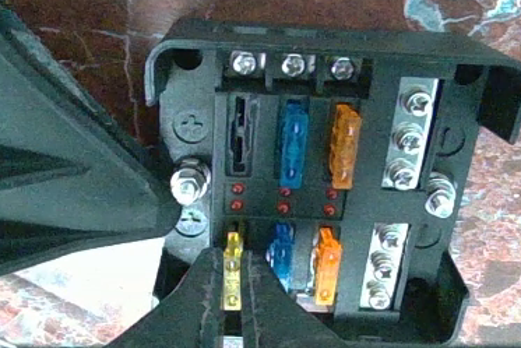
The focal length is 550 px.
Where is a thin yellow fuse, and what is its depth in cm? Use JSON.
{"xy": [348, 119], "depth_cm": 13.0}
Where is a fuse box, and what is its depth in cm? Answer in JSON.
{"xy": [328, 140], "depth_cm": 13.8}
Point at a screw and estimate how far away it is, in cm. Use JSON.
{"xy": [242, 59], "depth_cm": 13.3}
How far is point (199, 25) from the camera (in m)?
0.136
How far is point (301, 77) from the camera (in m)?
0.137
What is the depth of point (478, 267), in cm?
18.3
